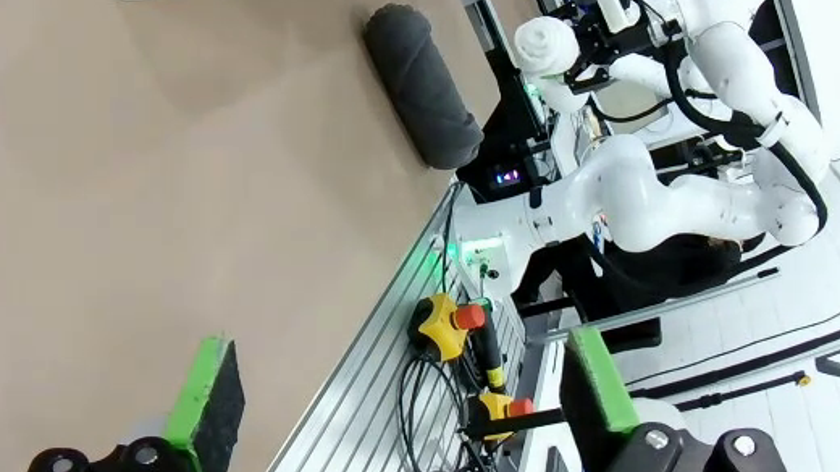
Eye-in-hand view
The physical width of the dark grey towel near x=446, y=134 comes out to 8 centimetres.
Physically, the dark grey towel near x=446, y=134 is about 21 centimetres in length.
